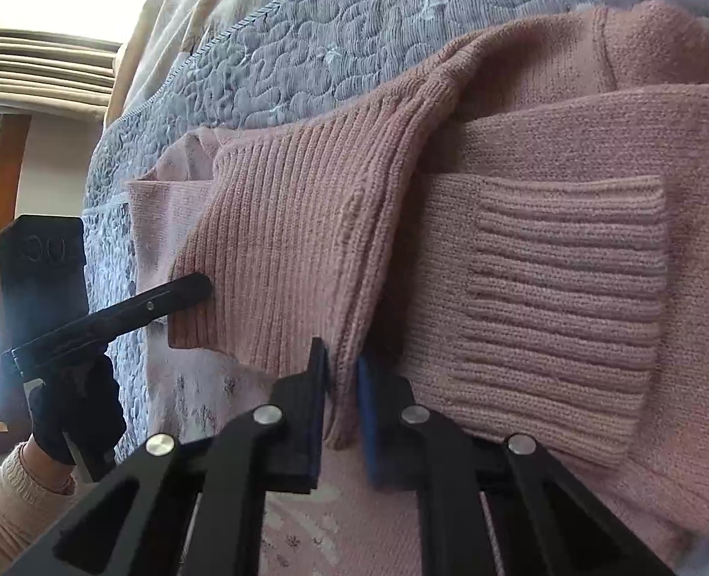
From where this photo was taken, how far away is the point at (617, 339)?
Roughly 8.5 cm
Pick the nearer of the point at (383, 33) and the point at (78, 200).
The point at (383, 33)
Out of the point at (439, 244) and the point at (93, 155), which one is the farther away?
The point at (93, 155)
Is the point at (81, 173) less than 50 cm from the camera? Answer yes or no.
No
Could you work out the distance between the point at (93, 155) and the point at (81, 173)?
Roughly 69.1 cm
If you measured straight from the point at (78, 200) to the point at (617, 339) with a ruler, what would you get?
Roughly 155.3 cm
